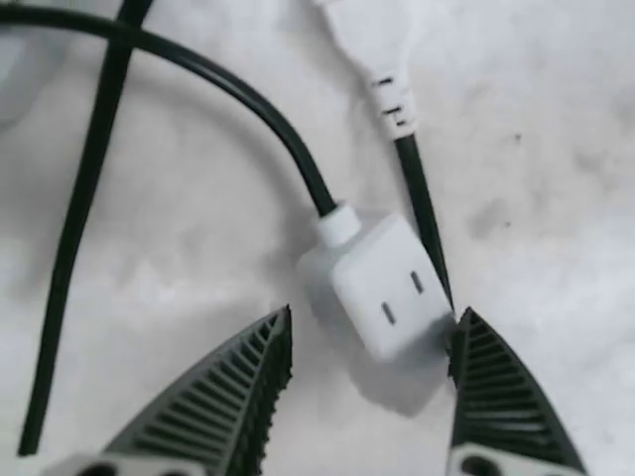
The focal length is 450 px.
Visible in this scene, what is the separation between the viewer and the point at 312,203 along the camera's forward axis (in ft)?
0.389

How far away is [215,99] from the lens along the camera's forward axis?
0.107 metres

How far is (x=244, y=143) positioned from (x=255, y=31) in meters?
0.026

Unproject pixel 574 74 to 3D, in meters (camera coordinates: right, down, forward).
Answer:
(0.059, -0.035, 0.100)

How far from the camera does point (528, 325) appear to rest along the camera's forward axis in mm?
134

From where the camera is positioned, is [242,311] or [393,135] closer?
[393,135]

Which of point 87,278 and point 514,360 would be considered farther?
point 87,278

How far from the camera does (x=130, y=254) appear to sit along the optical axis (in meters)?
0.128

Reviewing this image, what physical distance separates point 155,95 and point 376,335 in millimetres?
76

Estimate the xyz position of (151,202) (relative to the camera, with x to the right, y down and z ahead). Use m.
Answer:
(-0.042, -0.008, 0.121)

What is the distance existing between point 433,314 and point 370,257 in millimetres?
25

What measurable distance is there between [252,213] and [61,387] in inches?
3.82

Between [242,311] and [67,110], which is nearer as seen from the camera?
[67,110]

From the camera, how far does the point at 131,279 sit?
13.2cm

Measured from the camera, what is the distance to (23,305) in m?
0.139

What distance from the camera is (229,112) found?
0.355 ft

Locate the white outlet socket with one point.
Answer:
(382,288)

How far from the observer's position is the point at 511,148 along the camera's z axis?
0.109m
